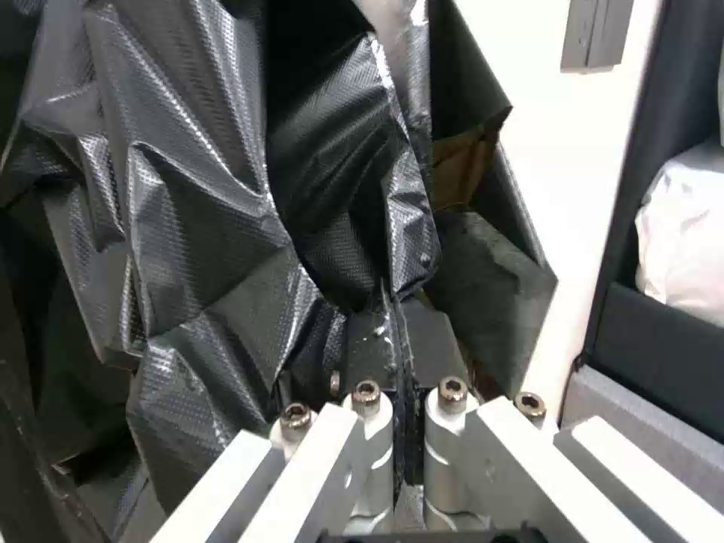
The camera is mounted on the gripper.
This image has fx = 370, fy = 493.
How far from the camera would you say the spot at (663,94) is? Use a full sentence.
Answer: Along the camera's viewing axis, the spot at (663,94) is 0.629 metres out.
How far back from the lens is the spot at (498,44)? Use a full sentence.
Answer: The spot at (498,44) sits 0.433 metres from the camera.
Of the spot at (612,59) and the spot at (386,308), is the latter farther from the camera? True or false?
Answer: false
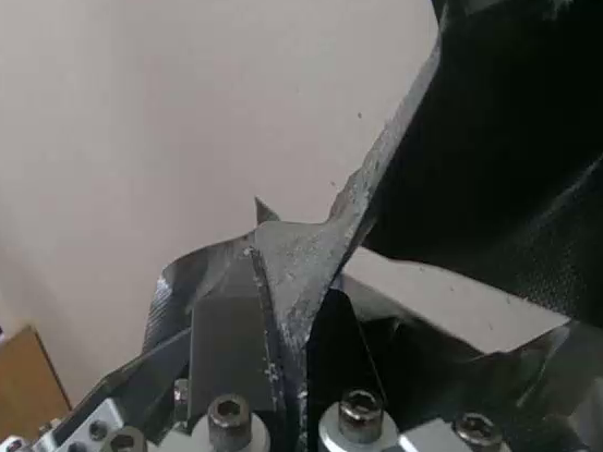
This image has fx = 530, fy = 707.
How far from the camera would you say the spot at (261,62) is? Use a full sentence.
Answer: Along the camera's viewing axis, the spot at (261,62) is 0.598 metres out.
How far back from the lens is the spot at (218,185)? Use a full sentence.
Answer: The spot at (218,185) sits 0.712 metres from the camera.
Of the spot at (56,88) and the spot at (16,141), is the latter farther from the camera? True or false?
Answer: true
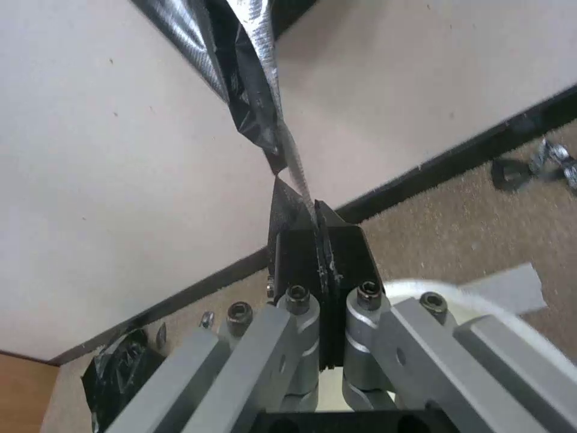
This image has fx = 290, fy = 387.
How far from the camera would you say the spot at (480,147) is? Use a full sentence.
Answer: Along the camera's viewing axis, the spot at (480,147) is 0.495 metres out.
How far back from the lens is the spot at (108,45)? Use a full sentence.
Answer: The spot at (108,45) sits 0.376 metres from the camera.
Of the spot at (148,118) and the spot at (136,218), is the latter farther from the camera? True or false?
Answer: true
